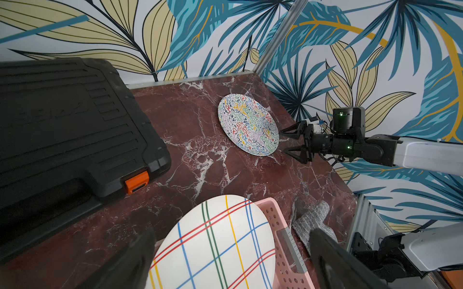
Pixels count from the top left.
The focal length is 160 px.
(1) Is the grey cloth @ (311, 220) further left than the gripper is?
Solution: No
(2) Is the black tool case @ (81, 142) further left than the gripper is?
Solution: Yes
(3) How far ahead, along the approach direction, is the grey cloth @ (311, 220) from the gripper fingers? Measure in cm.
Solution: 23.9 cm
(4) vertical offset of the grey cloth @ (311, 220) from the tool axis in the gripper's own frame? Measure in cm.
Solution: Down: 28.0 cm
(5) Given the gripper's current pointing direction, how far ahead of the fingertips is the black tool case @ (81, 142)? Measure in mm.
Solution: 166 mm
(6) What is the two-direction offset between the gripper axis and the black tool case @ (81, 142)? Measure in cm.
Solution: Left: 23.6 cm, down: 2.6 cm
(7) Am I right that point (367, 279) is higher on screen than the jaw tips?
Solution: No
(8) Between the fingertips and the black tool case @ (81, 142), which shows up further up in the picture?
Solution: The black tool case @ (81, 142)
